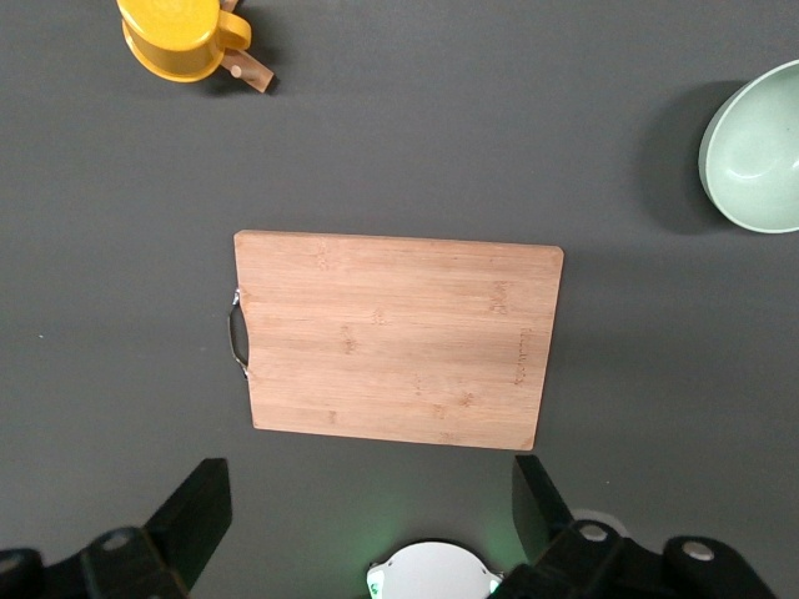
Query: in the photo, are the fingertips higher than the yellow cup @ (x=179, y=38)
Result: No.
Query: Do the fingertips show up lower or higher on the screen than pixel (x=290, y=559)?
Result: Higher.
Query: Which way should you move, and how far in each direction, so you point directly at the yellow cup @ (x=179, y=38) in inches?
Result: Left 6.0 inches, up 9.4 inches.
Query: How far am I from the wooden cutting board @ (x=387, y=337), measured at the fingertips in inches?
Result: Roughly 14.0 inches.
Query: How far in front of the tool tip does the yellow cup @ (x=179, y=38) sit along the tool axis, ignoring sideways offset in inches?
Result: Roughly 8.0 inches.
